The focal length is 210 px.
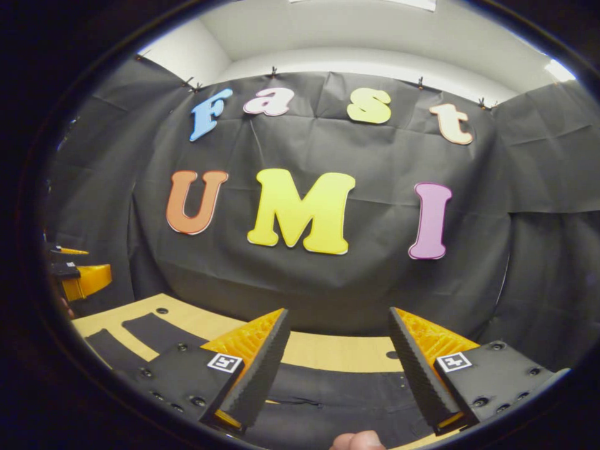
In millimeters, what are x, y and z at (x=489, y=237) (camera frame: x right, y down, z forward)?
(744, 53, 525)

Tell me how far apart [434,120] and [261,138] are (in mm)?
745

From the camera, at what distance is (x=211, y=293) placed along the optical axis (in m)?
0.683

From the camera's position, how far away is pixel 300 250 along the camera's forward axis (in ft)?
2.060

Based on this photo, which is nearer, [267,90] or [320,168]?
[320,168]

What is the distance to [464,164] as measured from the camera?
1.851 ft

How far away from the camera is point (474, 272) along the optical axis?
1.760ft

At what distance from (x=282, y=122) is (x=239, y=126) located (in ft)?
0.619

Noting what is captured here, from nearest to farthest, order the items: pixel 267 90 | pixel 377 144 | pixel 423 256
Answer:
pixel 423 256 → pixel 377 144 → pixel 267 90

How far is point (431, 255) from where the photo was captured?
56.7 centimetres

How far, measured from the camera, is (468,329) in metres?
0.504

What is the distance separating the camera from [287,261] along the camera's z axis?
627 millimetres

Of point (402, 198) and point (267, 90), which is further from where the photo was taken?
point (267, 90)

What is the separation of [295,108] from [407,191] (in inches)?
23.11

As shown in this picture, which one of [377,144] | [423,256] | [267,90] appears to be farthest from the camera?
[267,90]

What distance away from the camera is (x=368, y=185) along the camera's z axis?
0.621m

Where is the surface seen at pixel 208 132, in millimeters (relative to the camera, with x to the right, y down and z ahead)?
(-437, -466, 745)

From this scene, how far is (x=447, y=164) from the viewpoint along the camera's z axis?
58.5 cm

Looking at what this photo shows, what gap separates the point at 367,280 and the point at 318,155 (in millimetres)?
507

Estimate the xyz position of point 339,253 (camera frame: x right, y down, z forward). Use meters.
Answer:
(0.122, 0.101, 0.606)

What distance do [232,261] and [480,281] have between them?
96.3 cm

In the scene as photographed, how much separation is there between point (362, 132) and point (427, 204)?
0.391 m

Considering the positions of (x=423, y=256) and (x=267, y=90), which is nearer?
(x=423, y=256)
